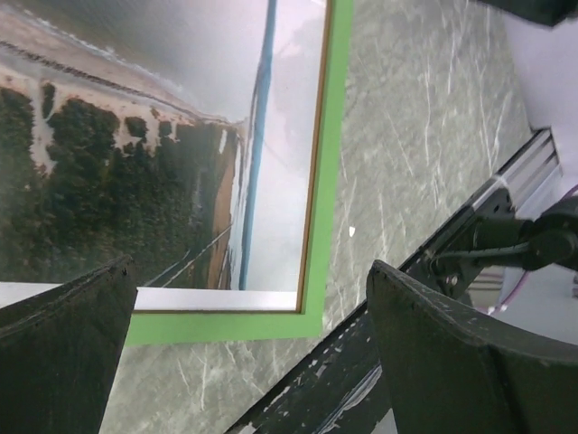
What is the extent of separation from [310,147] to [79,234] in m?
0.207

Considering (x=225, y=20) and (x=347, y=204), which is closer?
(x=225, y=20)

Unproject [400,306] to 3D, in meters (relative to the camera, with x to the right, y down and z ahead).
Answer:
(0.032, 0.026, 0.113)

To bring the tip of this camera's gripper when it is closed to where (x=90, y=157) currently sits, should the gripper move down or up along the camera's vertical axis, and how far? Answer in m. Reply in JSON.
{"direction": "up", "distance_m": 0.058}

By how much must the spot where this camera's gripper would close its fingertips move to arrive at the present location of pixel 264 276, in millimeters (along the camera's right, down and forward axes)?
(-7, 33, 187)

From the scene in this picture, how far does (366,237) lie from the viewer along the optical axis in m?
0.417

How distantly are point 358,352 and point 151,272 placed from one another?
23.9 centimetres

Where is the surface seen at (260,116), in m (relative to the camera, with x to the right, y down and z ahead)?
(-0.024, -0.085, 0.329)

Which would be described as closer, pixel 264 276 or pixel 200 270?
pixel 200 270

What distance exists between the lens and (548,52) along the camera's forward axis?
62.4 centimetres

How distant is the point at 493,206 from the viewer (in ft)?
1.840

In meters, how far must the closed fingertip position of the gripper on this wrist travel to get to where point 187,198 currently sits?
0.161

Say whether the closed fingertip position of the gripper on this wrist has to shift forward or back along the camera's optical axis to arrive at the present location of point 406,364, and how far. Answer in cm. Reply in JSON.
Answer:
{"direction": "back", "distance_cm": 4.1}

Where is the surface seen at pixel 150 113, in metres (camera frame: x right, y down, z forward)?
(-0.099, -0.074, 0.274)

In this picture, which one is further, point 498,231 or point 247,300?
point 498,231

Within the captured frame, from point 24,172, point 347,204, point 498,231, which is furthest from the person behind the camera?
point 498,231

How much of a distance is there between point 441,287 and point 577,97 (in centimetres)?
40.9

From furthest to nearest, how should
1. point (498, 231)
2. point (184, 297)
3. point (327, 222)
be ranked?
1. point (498, 231)
2. point (327, 222)
3. point (184, 297)

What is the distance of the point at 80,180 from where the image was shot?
9.68 inches

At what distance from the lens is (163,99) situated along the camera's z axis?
0.279 meters

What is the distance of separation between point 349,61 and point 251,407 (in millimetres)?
345

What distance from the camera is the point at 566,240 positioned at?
1.359 feet

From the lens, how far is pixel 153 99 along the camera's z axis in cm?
27.4

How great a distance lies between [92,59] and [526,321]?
680 millimetres

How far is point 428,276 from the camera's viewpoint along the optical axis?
1.565 feet

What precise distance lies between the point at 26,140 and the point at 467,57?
0.530 metres

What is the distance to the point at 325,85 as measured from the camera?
0.365 m
